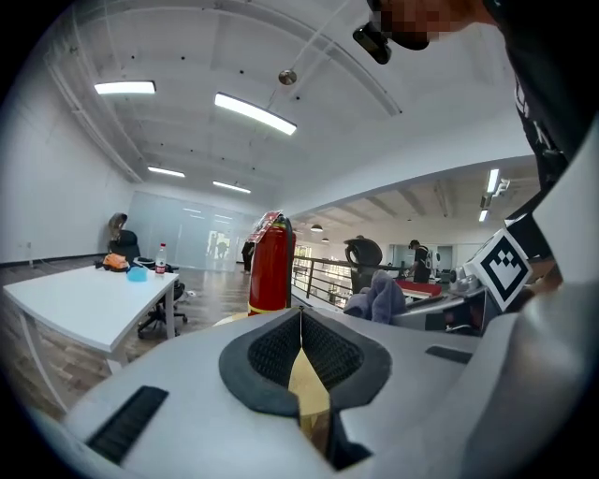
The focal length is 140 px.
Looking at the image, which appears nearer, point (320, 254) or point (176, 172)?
point (176, 172)

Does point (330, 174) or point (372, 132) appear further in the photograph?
point (330, 174)

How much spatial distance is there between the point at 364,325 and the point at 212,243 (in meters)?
5.691

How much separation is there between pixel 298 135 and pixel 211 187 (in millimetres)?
3780

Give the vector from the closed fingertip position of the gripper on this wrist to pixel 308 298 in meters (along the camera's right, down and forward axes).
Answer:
(0.160, 1.235, 2.800)

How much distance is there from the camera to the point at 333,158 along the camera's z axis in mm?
2848

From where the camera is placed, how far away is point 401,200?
14.777 feet

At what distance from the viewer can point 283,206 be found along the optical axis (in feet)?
15.573

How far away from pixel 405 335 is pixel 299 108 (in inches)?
129.95

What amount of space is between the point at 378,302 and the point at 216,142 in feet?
15.679

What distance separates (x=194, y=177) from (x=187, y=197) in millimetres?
813

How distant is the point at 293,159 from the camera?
12.467 feet

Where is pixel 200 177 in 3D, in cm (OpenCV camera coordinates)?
(-373.2, -232.9, 439.5)

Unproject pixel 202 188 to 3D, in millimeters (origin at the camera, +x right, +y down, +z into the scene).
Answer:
(-3636, -1894, 4472)

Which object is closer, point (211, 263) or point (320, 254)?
point (211, 263)

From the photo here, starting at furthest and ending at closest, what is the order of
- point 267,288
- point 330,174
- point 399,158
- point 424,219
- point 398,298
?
1. point 424,219
2. point 330,174
3. point 399,158
4. point 267,288
5. point 398,298

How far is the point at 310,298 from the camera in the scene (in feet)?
9.454

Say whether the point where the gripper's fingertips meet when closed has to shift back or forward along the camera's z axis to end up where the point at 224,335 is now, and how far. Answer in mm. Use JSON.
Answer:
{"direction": "back", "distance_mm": 46}

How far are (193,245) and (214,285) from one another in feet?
7.570

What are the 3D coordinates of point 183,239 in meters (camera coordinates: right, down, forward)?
(-4.080, -0.012, 4.126)

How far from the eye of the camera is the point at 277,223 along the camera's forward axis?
17.07 inches

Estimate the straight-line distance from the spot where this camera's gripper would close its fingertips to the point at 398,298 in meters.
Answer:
0.125

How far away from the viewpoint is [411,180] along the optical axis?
58.66 inches

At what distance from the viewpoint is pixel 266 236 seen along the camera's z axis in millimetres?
391

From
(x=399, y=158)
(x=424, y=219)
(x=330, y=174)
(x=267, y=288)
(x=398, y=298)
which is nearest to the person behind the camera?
(x=398, y=298)

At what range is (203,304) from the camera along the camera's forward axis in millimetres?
1966

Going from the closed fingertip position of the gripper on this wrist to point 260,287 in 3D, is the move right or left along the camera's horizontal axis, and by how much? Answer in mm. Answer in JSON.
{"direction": "left", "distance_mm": 123}
